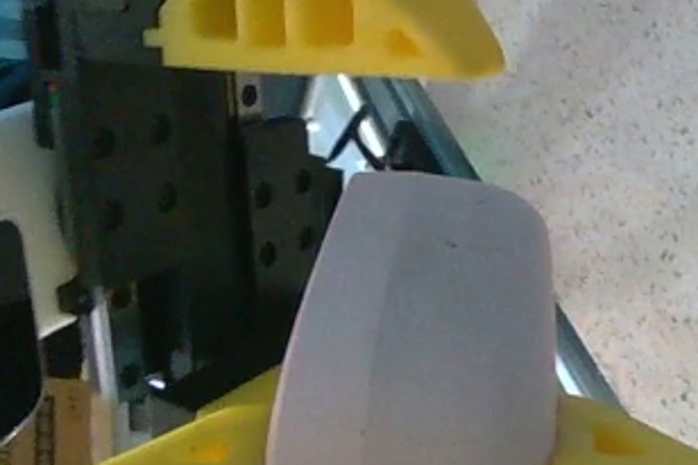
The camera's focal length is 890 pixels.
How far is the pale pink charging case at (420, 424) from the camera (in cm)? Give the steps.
Physical size ≈ 2.5 cm
Edges: (269, 409), (553, 438)
Size in pixels = √((553 - 269)² + (438 - 409)²) = 285 px
Depth = focal length · physical size / size in pixels = 890 · 2.5 / 285 = 7.8 cm
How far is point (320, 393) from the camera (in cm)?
7.8
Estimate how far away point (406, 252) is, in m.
0.088
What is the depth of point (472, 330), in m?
0.083
